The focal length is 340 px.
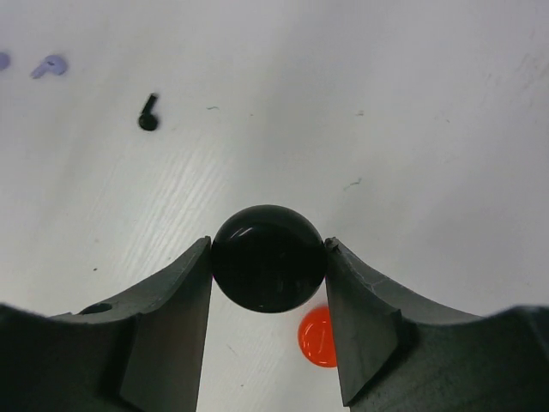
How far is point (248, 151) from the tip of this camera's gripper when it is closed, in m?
0.15

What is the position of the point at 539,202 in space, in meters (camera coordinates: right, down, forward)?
(0.214, -0.003, 0.268)

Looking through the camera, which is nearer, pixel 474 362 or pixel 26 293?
pixel 474 362

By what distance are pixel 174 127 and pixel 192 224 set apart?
86mm

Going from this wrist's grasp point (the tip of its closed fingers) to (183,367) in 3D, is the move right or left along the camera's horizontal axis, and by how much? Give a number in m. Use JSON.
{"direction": "left", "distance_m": 0.025}

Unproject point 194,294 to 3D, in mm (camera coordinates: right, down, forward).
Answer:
(-26, 29, 109)

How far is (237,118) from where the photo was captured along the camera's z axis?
28.8cm

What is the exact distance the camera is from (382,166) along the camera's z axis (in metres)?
0.28

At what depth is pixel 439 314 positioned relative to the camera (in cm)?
6.9

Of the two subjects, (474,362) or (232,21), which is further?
(232,21)

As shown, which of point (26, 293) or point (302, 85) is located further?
point (26, 293)

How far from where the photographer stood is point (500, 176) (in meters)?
0.27

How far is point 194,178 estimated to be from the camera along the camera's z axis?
292mm

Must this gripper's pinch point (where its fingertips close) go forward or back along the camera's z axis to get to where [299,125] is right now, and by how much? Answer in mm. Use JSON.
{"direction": "forward", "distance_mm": 134}

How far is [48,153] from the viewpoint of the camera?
0.30 metres

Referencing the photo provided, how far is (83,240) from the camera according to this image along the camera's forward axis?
0.30 meters

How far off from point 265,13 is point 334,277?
0.822 feet

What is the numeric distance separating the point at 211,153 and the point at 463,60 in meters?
0.22

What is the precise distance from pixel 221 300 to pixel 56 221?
0.556ft

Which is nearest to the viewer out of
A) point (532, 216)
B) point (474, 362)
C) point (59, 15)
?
point (474, 362)

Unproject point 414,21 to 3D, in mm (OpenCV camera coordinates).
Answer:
(116, -153, 273)

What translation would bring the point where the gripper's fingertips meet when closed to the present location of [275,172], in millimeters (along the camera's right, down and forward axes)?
(3, -46, 136)

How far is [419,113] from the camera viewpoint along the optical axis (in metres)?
0.28

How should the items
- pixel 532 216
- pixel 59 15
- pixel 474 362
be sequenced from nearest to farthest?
pixel 474 362 → pixel 532 216 → pixel 59 15

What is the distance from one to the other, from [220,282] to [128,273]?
197mm

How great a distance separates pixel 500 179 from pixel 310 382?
23.3 cm

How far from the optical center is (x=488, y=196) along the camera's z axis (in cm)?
27.1
